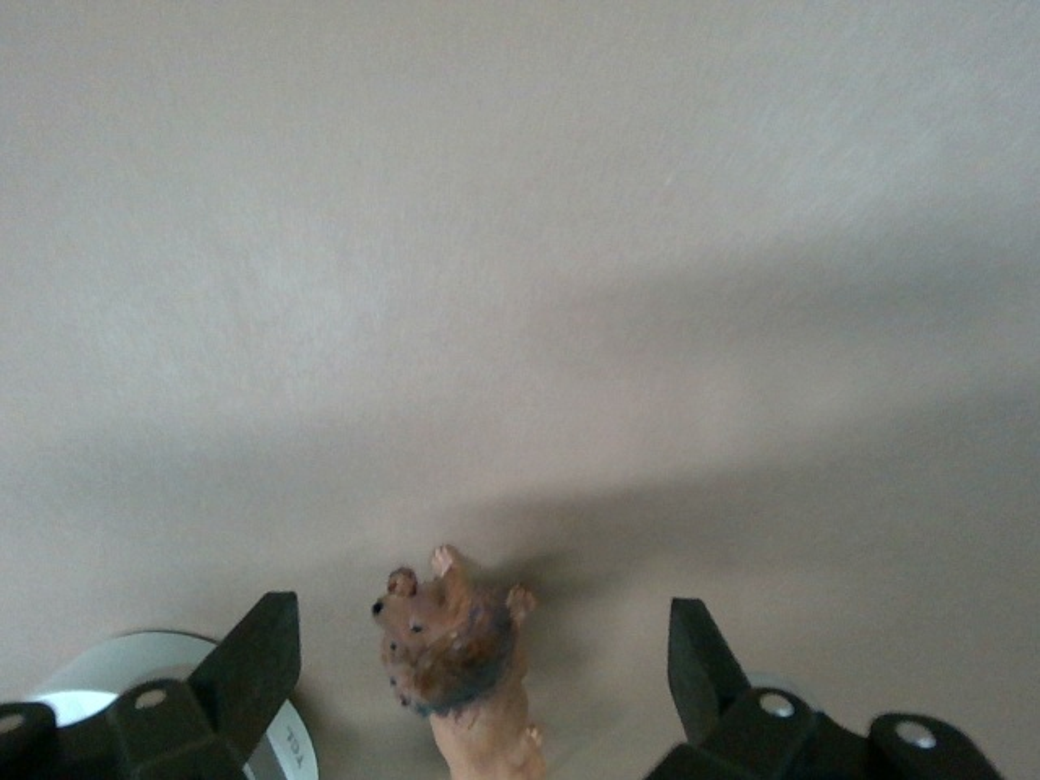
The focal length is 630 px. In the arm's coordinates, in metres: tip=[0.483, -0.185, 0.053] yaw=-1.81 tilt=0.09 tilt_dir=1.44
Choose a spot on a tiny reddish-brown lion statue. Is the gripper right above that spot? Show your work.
Tiny reddish-brown lion statue: at (459, 670)
Where the gripper would land: (487, 627)
Offset right in the image ≈ -0.006 m
Offset up in the image ≈ -0.008 m
Image right, in the arm's axes = (cos(yaw), sin(yaw)) = (cos(-1.81), sin(-1.81)) = (-0.237, -0.972)
Image up, in the arm's axes = (-sin(yaw), cos(yaw)) = (0.972, -0.237)
Move = offset right · image right + offset up · image up = -0.006 · (-0.237, -0.972) + (-0.008) · (0.972, -0.237) = (-0.006, 0.008) m
New position = tip + move = (0.483, -0.185) + (-0.006, 0.008) = (0.477, -0.177) m
Length of the move = √((-0.006)² + 0.008²) = 0.010 m
Lined up (within 0.02 m)? 0.010 < 0.02, so yes
